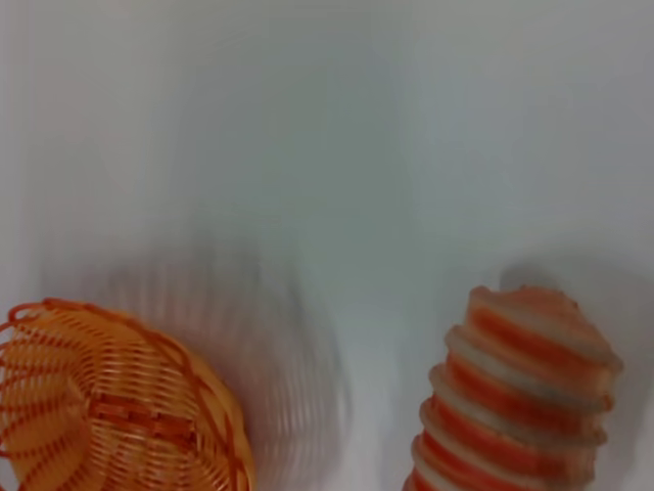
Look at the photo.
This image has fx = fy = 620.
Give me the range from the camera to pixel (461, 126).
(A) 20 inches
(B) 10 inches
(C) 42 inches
B
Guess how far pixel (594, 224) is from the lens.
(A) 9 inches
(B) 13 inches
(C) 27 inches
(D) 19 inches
A
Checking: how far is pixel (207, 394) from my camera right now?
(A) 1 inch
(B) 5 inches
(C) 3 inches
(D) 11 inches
D
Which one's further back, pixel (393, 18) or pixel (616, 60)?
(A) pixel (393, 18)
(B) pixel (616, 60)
A
